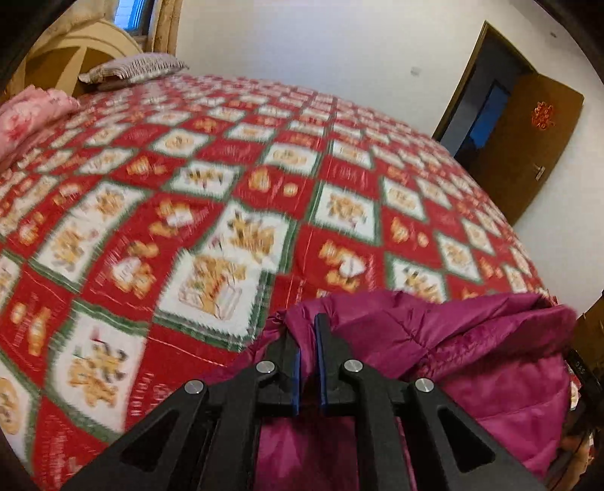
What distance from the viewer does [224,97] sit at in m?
0.542

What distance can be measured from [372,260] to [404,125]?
3.607 feet

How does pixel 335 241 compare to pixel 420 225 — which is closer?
pixel 335 241

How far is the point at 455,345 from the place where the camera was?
0.126 m

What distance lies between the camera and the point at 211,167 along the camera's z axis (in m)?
0.281

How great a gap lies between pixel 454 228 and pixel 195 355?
0.420m

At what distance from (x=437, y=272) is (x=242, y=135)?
1.269 ft

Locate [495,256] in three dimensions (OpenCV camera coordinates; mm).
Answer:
(375, -7, 344)

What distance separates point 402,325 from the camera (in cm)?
12.9

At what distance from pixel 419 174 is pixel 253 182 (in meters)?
0.400

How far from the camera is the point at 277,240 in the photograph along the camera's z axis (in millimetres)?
216

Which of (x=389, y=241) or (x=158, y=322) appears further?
(x=389, y=241)

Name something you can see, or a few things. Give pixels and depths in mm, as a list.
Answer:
- red patchwork bedspread [189, 196]: 233 mm

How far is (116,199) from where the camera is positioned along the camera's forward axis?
199mm

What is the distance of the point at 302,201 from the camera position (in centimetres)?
26.8

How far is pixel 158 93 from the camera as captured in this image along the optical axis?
527 millimetres

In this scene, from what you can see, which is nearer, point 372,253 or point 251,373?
point 251,373

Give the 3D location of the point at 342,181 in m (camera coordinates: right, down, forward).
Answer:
(0.055, -0.115, 0.323)
